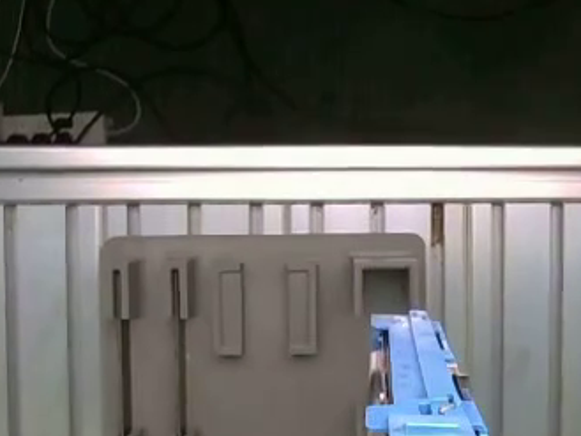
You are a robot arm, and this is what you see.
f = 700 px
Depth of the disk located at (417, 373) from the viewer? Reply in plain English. The depth at the disk located at (417, 373) is 18.5 centimeters.
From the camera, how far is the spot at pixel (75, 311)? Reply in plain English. The camera sees the spot at pixel (75, 311) at a depth of 47.4 centimeters.
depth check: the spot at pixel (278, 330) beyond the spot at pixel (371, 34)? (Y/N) N
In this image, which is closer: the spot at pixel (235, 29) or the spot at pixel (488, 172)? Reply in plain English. In the depth comparison of the spot at pixel (235, 29) and the spot at pixel (488, 172), the closer one is the spot at pixel (488, 172).
